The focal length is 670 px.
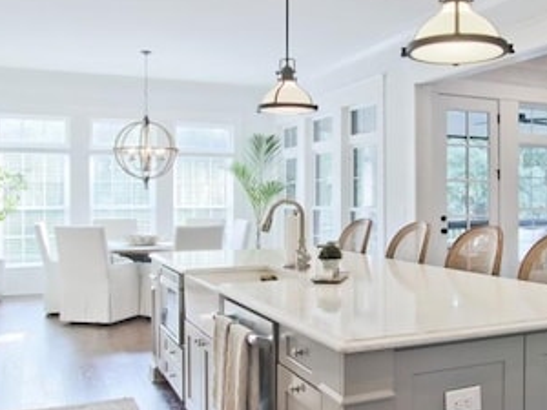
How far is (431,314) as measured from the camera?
216 centimetres

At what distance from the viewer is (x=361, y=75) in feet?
25.2

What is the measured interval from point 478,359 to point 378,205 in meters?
5.44

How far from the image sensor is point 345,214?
8088 mm

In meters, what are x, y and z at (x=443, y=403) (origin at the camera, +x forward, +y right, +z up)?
(1.92, 0.51, -0.60)

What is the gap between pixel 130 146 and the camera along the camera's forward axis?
9.55 m

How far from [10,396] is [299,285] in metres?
2.54

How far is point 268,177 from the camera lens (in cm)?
1029

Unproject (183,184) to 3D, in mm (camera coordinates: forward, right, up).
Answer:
(10100, -1294, 276)

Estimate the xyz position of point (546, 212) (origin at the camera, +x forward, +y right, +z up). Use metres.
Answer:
(7.50, 3.18, -0.08)

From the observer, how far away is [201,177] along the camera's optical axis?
10228 mm

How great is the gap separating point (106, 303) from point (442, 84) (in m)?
4.08

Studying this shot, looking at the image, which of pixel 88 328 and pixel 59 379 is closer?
pixel 59 379

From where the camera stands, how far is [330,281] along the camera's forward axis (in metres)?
3.08

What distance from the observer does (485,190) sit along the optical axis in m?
7.10

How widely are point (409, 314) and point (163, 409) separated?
2.41m

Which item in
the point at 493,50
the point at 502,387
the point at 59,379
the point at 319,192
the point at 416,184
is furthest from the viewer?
the point at 319,192

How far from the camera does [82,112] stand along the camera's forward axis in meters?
9.60

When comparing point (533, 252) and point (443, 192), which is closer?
point (533, 252)

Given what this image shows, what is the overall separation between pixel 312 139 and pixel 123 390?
532cm

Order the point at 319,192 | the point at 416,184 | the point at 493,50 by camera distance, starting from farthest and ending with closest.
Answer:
the point at 319,192 → the point at 416,184 → the point at 493,50

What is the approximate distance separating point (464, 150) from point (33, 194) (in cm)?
579

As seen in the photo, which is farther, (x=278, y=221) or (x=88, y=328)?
(x=278, y=221)
